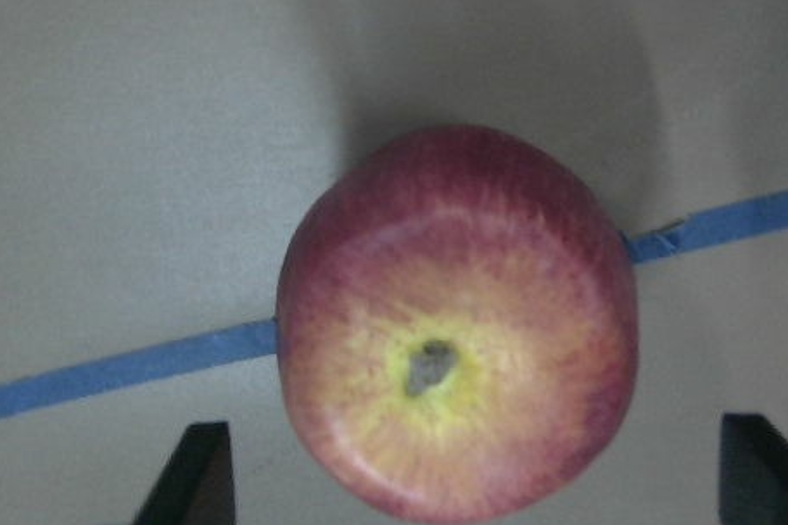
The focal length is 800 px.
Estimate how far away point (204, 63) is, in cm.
19.5
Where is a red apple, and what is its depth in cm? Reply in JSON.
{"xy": [460, 315], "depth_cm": 14.3}
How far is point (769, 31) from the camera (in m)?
0.18
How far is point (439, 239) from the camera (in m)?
0.14
